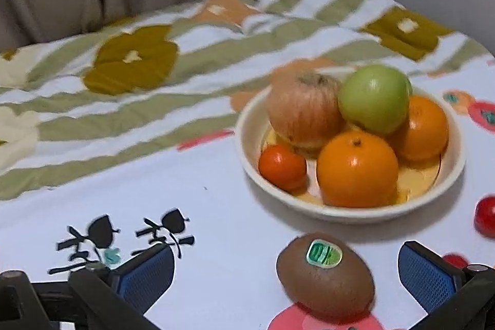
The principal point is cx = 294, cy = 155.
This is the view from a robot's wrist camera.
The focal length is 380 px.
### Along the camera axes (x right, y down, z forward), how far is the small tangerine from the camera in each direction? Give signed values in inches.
(-0.1, 0.2, 11.5)

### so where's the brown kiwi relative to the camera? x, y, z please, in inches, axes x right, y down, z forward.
(0.9, 2.7, 8.6)

